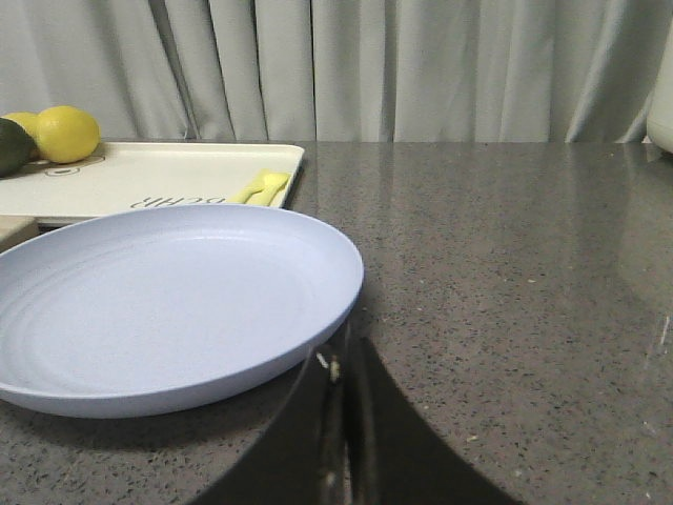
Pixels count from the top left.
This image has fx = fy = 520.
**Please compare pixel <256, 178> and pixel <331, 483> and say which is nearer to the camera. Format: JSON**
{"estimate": "pixel <331, 483>"}

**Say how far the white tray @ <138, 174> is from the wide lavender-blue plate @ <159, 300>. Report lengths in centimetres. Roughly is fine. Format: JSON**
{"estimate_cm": 30}

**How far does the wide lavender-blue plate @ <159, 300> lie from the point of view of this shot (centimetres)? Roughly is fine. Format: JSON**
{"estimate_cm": 33}

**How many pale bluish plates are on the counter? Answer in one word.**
One

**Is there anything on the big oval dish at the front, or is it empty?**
It's empty.

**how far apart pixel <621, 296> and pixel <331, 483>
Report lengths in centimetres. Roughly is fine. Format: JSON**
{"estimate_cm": 32}

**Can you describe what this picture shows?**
A pale bluish oval plate sits on a dark speckled countertop, with a cream-coloured board, a yellow utensil-like object and some yellow and dark green produce-like items behind it, light curtains in the background, and a dark gripper at the bottom edge.

